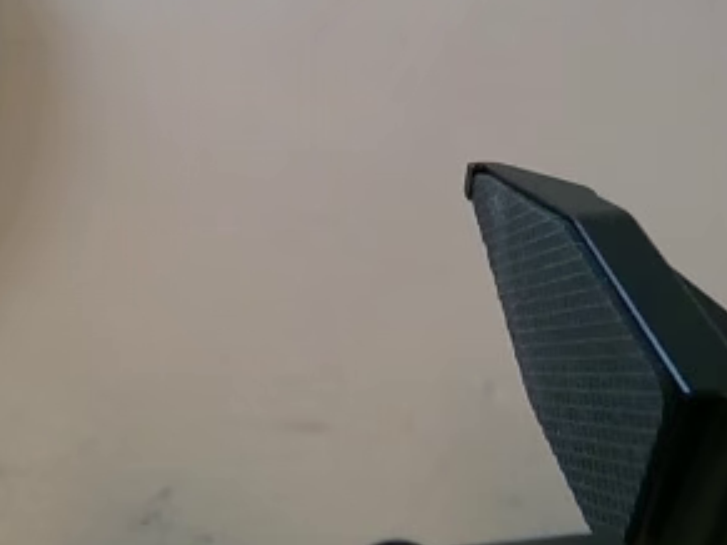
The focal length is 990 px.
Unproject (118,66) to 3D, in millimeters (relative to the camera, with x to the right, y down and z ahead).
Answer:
(-70, -59, 272)

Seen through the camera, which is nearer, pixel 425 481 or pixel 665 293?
pixel 665 293

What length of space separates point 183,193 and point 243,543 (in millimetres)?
90

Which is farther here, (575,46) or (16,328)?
(575,46)

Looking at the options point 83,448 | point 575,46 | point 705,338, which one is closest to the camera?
point 705,338

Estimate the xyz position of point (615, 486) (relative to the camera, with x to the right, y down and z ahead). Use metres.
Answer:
(0.023, 0.020, 0.101)

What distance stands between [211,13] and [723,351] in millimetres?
225

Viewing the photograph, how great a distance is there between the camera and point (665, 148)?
301 mm

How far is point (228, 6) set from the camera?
290mm

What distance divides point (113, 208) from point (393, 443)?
0.09m

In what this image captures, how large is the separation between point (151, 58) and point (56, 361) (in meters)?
0.10

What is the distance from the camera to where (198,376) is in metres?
0.23

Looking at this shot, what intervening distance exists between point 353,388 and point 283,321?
0.02 metres

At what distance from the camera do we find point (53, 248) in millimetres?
241

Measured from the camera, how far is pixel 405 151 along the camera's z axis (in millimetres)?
279

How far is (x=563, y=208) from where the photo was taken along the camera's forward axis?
4.45 inches

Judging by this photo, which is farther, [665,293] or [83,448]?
[83,448]

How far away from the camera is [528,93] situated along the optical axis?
30.0 centimetres

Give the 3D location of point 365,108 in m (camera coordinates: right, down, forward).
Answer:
(0.000, -0.047, 0.283)

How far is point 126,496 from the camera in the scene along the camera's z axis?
8.49 inches

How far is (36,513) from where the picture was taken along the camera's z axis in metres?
0.21

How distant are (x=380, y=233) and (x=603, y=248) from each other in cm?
15.9

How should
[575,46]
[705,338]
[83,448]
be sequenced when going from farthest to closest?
[575,46], [83,448], [705,338]
